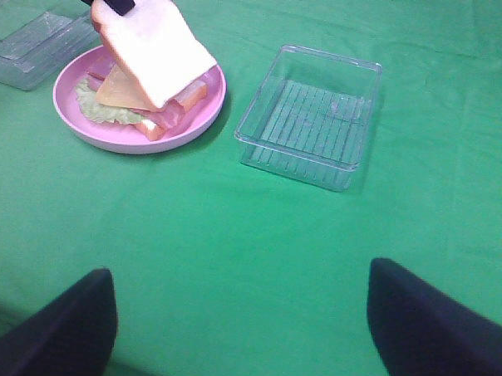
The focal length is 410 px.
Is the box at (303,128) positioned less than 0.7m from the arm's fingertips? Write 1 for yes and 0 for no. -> 1
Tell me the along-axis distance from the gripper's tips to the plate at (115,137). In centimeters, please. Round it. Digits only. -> 37
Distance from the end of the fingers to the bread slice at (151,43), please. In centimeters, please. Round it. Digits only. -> 40
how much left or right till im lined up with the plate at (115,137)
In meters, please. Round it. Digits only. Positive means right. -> -0.13
